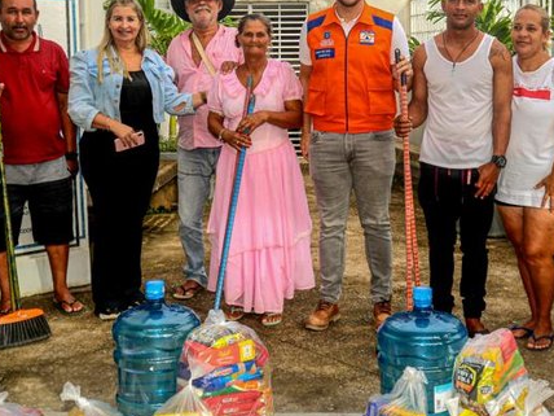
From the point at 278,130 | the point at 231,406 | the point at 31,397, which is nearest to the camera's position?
the point at 231,406

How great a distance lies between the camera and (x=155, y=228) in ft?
27.2

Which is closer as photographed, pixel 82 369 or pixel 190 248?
pixel 82 369

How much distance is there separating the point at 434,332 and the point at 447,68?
164 centimetres

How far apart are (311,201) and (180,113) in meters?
4.99

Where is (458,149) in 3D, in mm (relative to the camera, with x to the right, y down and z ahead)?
(963, -308, 4502)

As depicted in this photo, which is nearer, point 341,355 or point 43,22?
point 341,355

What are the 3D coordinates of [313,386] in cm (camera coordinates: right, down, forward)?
(18, 85, 415)

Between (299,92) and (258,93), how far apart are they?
0.83 feet

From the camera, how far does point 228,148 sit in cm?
522

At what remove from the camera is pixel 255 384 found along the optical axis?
3447 mm

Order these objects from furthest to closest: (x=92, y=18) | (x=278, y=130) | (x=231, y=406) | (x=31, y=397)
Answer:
(x=92, y=18) → (x=278, y=130) → (x=31, y=397) → (x=231, y=406)

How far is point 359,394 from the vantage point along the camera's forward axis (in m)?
4.04

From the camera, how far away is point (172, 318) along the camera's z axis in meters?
3.67

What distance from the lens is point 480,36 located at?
4493mm

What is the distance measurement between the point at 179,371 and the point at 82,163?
2173mm

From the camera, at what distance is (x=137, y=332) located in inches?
143

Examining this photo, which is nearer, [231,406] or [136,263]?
[231,406]

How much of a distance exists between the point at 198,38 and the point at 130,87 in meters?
0.69

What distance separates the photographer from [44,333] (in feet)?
16.1

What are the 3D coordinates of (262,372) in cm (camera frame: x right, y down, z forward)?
(-6, 66, 348)

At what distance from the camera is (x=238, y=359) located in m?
3.39

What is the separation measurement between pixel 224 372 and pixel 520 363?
1164mm
